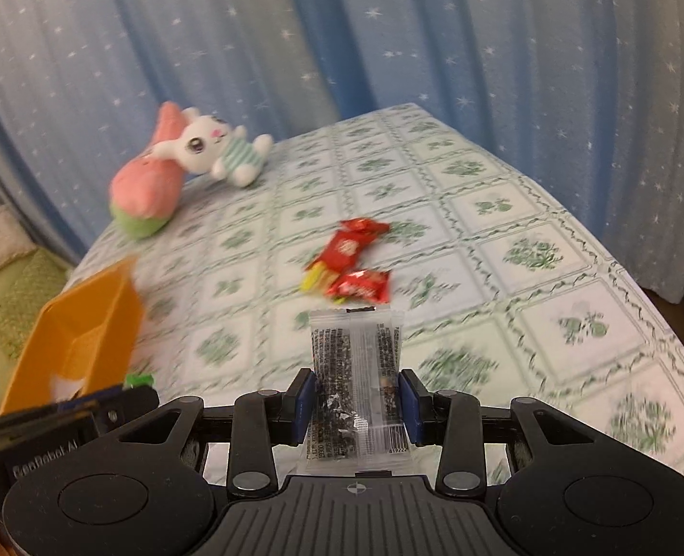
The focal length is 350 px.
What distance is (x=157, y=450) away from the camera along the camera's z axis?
0.201 feet

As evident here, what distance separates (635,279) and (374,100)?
1075 millimetres

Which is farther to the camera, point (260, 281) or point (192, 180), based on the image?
point (192, 180)

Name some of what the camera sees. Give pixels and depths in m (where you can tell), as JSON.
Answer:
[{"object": "tabletop", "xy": [525, 257], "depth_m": 0.287}, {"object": "plush rabbit", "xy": [213, 151], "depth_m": 0.545}, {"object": "clear snack packet", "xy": [355, 382]}, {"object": "pink cushion toy", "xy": [141, 194], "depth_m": 0.504}]

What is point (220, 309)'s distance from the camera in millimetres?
366

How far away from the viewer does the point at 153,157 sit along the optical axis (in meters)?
0.541

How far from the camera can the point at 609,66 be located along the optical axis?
1.826 ft

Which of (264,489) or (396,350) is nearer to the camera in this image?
(264,489)

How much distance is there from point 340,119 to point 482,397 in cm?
68.2

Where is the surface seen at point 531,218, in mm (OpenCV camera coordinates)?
(187, -60, 320)

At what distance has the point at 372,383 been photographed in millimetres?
134

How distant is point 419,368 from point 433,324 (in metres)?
0.041

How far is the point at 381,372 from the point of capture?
0.136 meters

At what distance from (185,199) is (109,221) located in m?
0.718

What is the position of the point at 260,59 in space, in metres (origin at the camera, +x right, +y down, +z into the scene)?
(-0.194, -0.507, 0.709)

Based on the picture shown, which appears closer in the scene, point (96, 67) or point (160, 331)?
point (160, 331)

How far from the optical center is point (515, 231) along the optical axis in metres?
0.314

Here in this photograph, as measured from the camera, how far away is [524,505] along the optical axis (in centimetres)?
4.5
